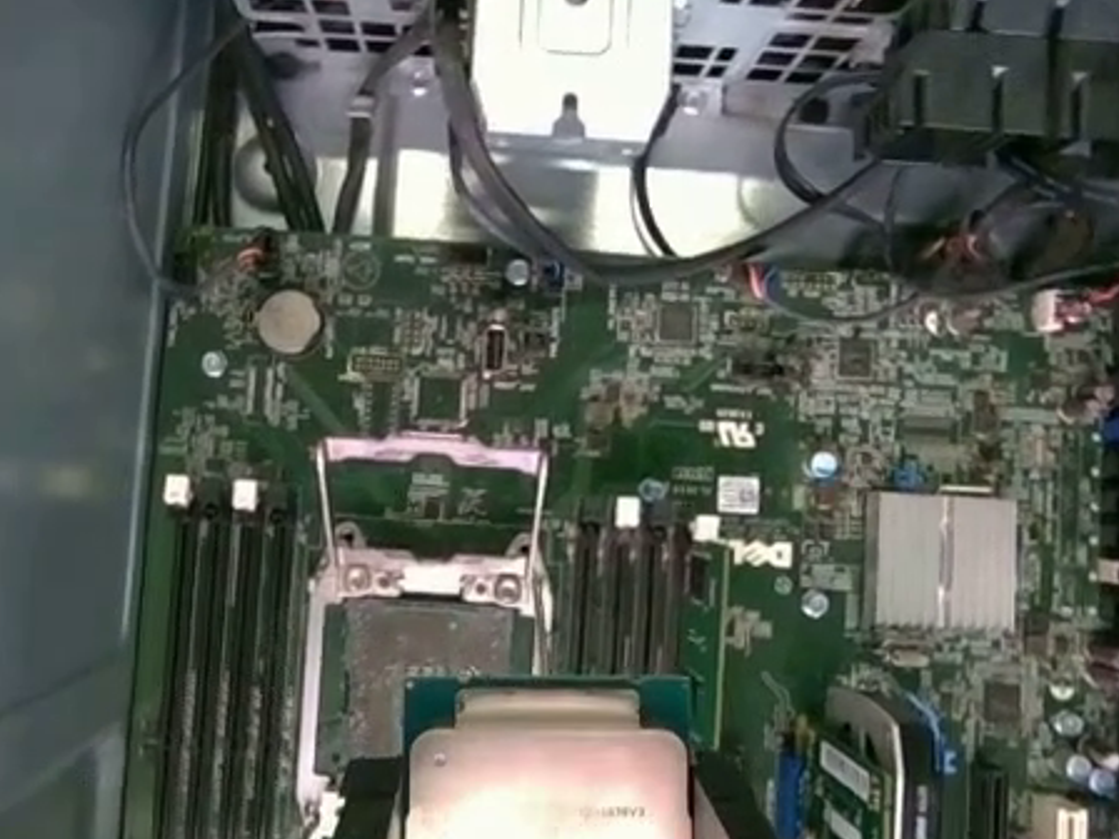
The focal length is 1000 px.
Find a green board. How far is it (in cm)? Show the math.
Pixel: (720, 435)
Edges: (145, 559), (1095, 609)
Apparent span = sqrt((1095 - 145)^2 + (609 - 559)^2) = 951 px
Actual span: about 30.1 cm
Distance from the camera = focal length * actual span / apparent span = 1000 * 30.1 / 951 = 31.7 cm
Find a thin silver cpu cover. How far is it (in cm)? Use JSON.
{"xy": [548, 822], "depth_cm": 14.7}
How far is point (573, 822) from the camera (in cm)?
14.7
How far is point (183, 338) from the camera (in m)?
0.315
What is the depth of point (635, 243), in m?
0.334
